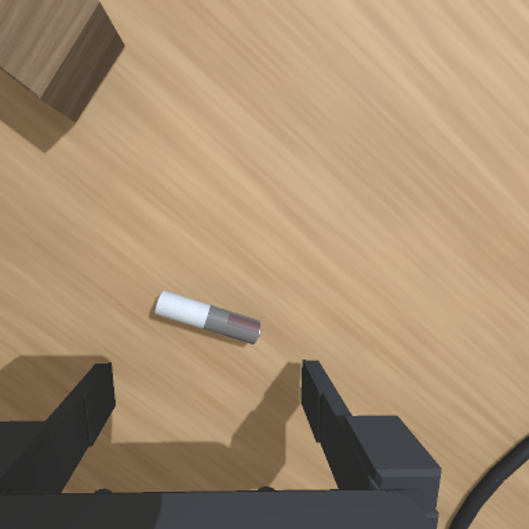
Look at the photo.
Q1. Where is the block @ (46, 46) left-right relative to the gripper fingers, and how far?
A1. 2 inches left, roughly.

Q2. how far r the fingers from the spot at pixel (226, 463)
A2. Looks like 2 inches.

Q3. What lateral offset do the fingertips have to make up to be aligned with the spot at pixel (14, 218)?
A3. I'd say 3 inches left.

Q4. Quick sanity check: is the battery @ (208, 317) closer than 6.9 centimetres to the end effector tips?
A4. Yes

